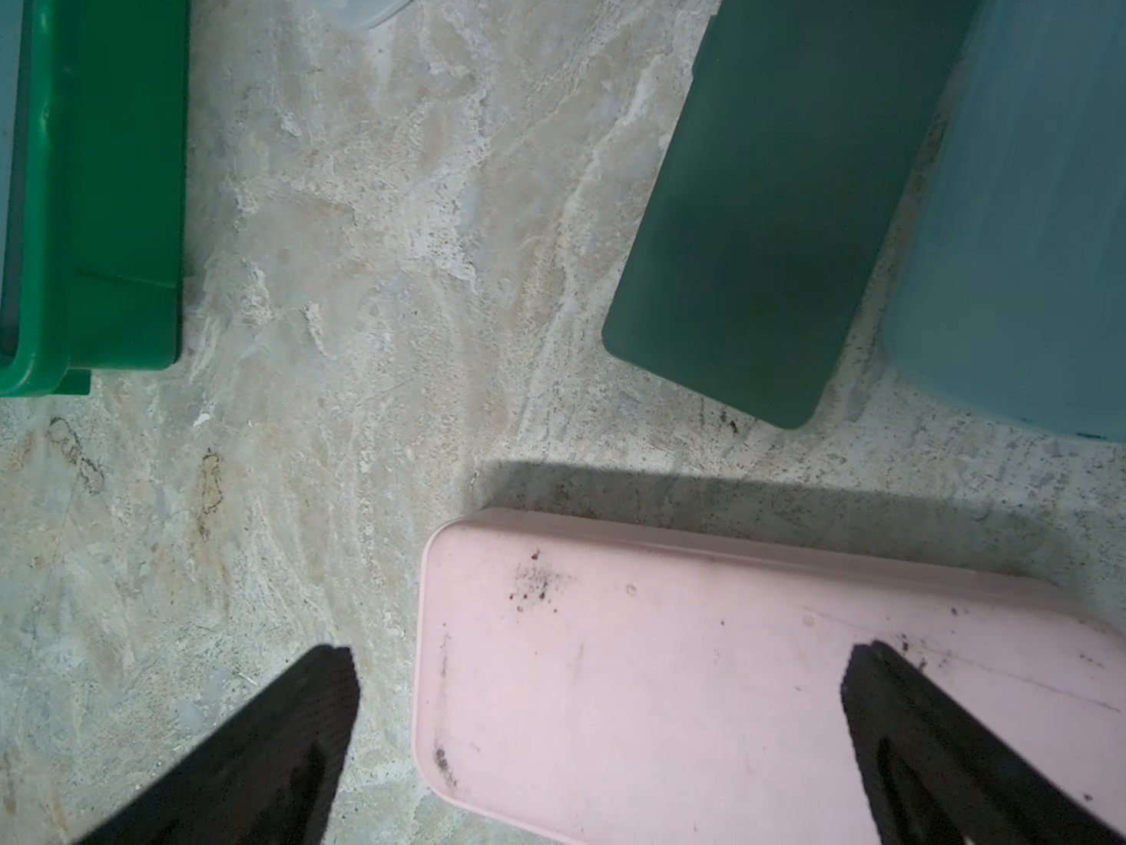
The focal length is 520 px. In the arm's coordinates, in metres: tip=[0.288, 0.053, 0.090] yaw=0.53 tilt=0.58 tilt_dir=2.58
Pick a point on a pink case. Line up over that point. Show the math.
Pink case: at (631, 661)
Spot straight below the gripper: (644, 575)
Error right in the picture ≈ -0.003 m
Error up in the picture ≈ -0.024 m
Picture right, in the arm's axes = (cos(yaw), sin(yaw)) = (cos(0.53), sin(0.53)) = (0.863, 0.506)
Picture up, in the arm's axes = (-sin(yaw), cos(yaw)) = (-0.506, 0.863)
Move = error right × picture right + error up × picture up = -0.003 × (0.863, 0.506) + (-0.024) × (-0.506, 0.863) = (0.010, -0.022) m
New position = tip + move = (0.288, 0.053) + (0.010, -0.022) = (0.298, 0.031) m
Length of the move = √(0.010² + (-0.022)²) = 0.024 m
Lined up before moving (within 0.02 m)? 0.024 ≥ 0.02, so no
